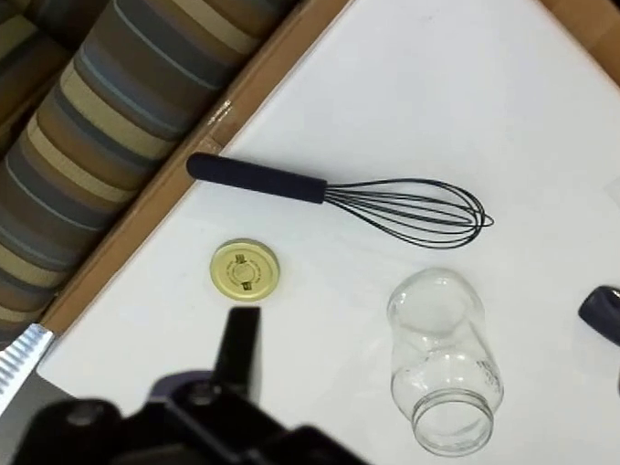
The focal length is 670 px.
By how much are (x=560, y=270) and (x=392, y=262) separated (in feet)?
0.52

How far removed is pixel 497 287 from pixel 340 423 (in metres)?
0.24

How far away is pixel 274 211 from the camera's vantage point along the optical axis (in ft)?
2.03

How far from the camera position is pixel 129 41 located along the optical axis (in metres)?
0.61

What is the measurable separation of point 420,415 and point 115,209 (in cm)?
37.7

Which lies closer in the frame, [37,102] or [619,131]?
[619,131]

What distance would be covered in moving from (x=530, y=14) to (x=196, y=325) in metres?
0.42

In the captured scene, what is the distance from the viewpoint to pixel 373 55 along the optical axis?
544mm

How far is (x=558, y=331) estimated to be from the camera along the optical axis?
25.81 inches

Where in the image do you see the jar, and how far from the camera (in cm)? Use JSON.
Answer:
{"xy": [450, 375], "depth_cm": 49.9}

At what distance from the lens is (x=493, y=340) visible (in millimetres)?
667

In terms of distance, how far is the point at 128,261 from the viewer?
668 millimetres

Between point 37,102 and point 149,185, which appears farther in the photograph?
point 37,102

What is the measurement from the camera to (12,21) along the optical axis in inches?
29.52

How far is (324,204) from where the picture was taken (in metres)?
0.61

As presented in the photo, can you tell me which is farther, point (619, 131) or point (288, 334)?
point (288, 334)

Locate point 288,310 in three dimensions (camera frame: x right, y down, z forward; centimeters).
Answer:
(-2.1, 7.8, 67.0)

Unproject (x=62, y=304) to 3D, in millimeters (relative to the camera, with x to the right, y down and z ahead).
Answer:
(-268, 79, 731)
